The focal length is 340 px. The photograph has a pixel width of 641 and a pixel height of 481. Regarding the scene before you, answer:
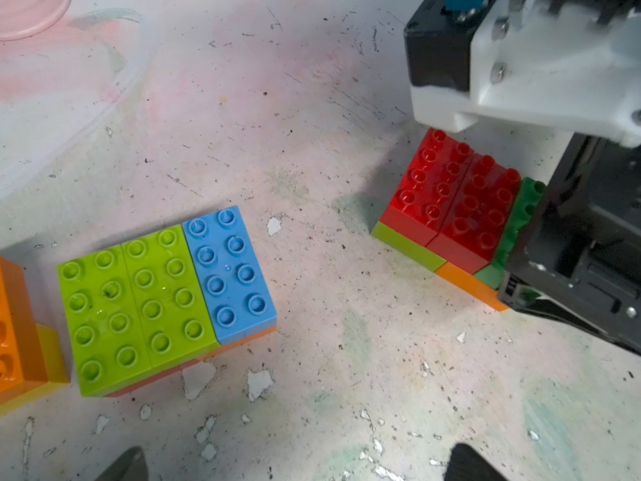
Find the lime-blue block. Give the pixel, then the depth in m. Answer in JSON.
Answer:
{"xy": [162, 294], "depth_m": 0.166}

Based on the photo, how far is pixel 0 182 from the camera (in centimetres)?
21.4

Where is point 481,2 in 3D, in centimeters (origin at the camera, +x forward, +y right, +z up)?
(12.5, 5.4, 7.6)

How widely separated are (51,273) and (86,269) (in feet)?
0.188

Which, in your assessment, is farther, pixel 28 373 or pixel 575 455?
pixel 575 455

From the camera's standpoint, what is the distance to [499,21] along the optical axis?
125 mm

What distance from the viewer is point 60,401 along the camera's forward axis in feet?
0.573

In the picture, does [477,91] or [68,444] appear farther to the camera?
[68,444]

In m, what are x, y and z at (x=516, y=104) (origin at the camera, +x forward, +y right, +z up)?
(0.129, 0.069, 0.045)

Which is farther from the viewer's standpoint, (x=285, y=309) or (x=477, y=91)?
(x=285, y=309)

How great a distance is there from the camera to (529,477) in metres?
0.194

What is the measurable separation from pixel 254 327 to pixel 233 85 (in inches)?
7.19

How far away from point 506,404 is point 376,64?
249 millimetres

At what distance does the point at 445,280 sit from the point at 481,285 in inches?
0.93

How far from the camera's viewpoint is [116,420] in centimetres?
17.5

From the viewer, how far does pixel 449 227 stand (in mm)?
194

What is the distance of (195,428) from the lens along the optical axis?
17.9 centimetres

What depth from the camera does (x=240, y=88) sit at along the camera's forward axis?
26.5 cm

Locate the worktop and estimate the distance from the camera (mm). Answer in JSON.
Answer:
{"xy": [350, 87], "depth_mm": 278}
